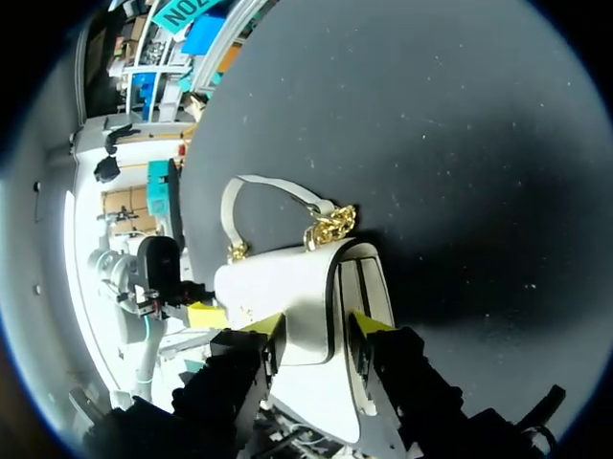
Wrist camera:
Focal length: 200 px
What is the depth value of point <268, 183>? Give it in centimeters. Around 17.9 centimeters.
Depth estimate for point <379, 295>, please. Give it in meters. I'd say 0.113 meters.
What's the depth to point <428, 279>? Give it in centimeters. 9.9 centimeters or so.
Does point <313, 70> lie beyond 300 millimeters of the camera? No
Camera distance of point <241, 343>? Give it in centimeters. 7.0 centimeters from the camera.
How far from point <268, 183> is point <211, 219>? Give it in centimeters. Around 23.4 centimeters, point to point.
